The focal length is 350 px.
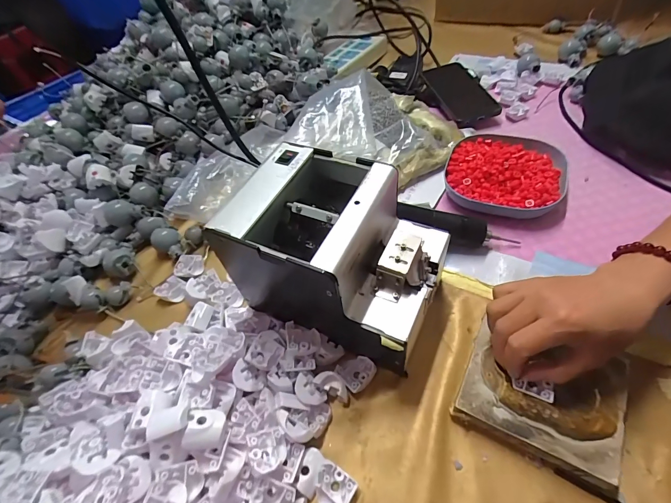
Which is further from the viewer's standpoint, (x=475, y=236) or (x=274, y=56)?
(x=274, y=56)

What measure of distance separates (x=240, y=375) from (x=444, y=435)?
18.4 centimetres

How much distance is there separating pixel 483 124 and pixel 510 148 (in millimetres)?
108

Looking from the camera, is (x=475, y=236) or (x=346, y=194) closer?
(x=346, y=194)

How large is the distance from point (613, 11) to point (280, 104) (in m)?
0.720

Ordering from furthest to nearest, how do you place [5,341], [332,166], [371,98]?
1. [371,98]
2. [5,341]
3. [332,166]

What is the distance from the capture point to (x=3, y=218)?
0.490 meters

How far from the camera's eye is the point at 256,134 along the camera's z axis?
54.8 centimetres

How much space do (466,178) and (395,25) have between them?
0.570 m

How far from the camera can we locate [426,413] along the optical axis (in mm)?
306

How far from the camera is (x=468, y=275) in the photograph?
0.392 meters

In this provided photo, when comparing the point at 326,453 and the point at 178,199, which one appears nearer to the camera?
the point at 326,453

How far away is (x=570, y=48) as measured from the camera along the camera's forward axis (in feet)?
2.275

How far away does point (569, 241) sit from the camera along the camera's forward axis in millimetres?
406

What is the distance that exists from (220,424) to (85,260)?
0.327 meters

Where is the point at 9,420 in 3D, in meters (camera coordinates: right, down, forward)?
(-0.311, 0.162, 0.330)

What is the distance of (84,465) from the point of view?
256 millimetres

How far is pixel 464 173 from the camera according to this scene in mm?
454

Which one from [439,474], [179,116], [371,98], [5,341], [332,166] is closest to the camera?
[439,474]

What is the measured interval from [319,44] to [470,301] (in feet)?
2.360

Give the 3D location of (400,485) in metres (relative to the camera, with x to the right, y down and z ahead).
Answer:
(0.052, 0.188, 0.278)

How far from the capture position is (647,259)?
28.0 cm

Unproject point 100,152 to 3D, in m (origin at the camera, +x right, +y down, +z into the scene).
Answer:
(-0.405, -0.171, 0.597)
